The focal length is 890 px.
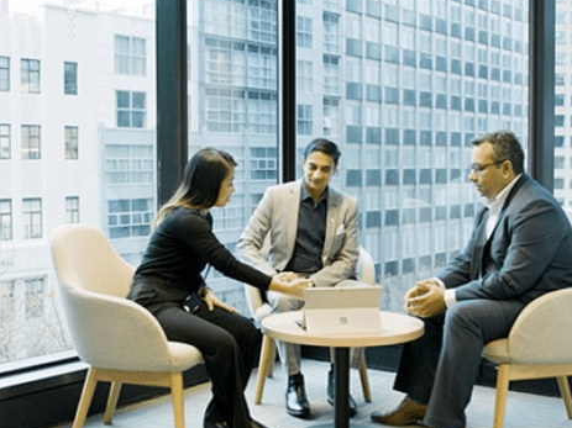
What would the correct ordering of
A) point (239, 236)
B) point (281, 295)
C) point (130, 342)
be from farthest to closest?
point (239, 236), point (281, 295), point (130, 342)

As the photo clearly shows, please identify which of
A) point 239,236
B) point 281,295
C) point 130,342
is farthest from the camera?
point 239,236

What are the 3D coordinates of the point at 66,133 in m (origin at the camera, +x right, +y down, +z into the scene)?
(-0.98, -0.36, 3.94)

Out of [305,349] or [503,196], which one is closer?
[503,196]

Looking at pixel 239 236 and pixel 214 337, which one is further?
pixel 239 236

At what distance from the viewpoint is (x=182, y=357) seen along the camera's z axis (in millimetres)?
3259

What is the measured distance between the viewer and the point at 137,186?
4243 mm

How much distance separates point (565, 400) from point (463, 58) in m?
1.79

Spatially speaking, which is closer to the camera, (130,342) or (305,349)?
(130,342)

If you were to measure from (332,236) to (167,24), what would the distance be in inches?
51.9

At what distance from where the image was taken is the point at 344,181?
4.94 metres

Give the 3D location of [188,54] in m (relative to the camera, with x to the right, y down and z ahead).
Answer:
(-0.49, -0.80, 4.46)

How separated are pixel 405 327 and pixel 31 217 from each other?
166cm

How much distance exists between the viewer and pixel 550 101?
427 centimetres

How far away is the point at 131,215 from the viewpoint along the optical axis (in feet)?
13.8

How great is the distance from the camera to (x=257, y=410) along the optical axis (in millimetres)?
4017

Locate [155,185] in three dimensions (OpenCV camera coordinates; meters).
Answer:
(-0.64, -0.14, 4.33)

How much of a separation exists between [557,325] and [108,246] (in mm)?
1849

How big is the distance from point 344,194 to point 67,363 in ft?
4.98

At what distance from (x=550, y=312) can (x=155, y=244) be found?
156cm

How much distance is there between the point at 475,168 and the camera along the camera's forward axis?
363 centimetres

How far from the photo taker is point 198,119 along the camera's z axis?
455 centimetres

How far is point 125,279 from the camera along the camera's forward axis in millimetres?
3774
